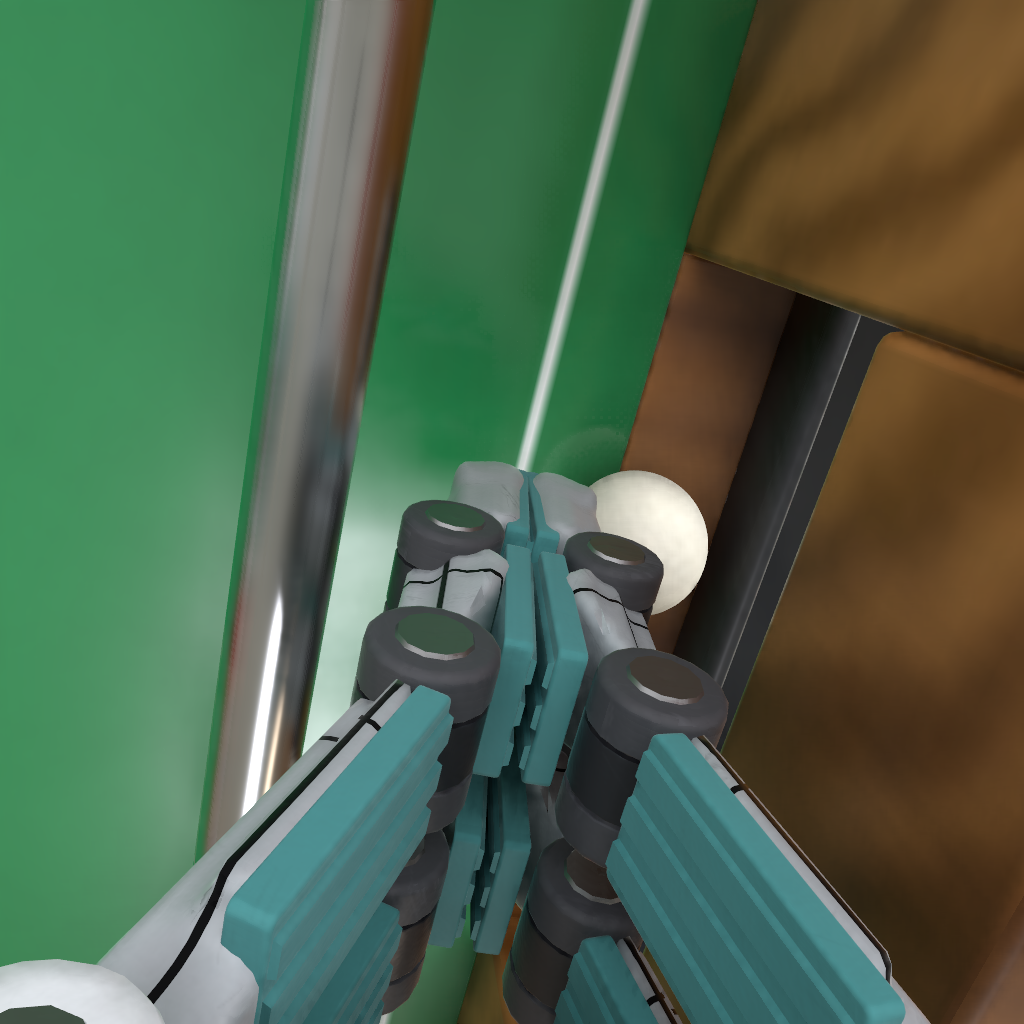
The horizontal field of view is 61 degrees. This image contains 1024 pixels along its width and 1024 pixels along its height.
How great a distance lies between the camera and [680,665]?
98mm

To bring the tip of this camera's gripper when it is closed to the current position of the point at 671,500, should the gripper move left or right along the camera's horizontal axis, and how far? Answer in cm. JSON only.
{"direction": "right", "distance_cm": 3.7}

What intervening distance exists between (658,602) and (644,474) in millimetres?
29

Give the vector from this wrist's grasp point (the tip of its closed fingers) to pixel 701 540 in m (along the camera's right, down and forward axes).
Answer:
(0.044, -0.014, 0.046)

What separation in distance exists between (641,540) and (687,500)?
1.7 centimetres

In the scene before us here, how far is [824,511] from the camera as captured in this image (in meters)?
0.128

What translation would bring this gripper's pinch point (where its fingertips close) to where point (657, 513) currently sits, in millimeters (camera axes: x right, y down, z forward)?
(34, -20, 41)

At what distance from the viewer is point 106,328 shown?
0.182 metres

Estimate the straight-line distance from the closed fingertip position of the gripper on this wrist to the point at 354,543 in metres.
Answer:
0.073

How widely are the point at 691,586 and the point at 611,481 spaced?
30 mm

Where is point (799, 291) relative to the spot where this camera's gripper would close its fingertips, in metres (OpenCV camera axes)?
(0.051, -0.058, 0.000)

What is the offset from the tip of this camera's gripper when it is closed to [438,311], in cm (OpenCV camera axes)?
(-1.4, -6.4, 4.4)

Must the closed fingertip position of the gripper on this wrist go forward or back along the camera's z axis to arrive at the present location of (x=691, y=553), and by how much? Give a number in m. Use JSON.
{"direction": "forward", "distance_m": 0.043}

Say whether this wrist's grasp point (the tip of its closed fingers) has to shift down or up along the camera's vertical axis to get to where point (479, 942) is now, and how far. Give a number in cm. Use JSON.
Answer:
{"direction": "down", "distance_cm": 3.6}

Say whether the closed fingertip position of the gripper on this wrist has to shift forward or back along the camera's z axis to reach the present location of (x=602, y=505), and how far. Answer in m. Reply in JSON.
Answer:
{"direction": "forward", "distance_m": 0.044}

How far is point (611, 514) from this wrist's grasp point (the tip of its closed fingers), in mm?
52

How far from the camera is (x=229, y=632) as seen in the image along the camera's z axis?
122 mm

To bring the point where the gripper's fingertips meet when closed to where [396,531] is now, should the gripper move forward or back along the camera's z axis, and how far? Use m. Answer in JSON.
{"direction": "forward", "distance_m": 0.063}

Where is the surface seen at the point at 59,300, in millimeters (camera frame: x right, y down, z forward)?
(-93, -43, 179)

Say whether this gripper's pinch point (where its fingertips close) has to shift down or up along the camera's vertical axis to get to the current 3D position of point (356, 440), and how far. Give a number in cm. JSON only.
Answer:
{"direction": "up", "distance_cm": 3.0}
